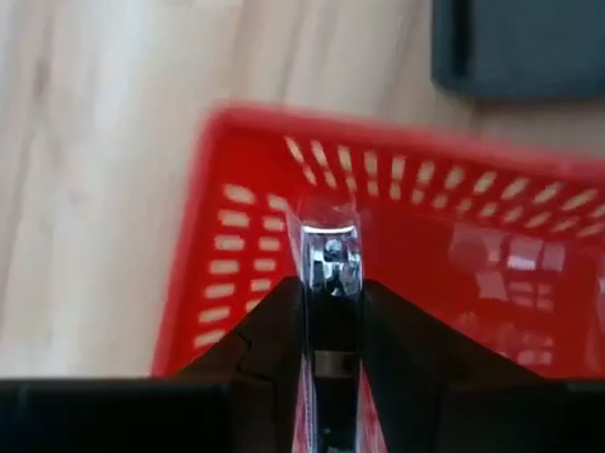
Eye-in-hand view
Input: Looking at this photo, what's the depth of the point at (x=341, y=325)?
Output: 9.7 cm
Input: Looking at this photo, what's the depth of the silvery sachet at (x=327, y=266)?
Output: 9.8 cm
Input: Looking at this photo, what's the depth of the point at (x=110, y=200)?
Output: 16.3 cm
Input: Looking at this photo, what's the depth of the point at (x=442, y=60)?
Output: 13.3 cm
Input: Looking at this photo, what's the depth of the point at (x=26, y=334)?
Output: 17.1 cm
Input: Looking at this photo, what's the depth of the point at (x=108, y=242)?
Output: 16.3 cm
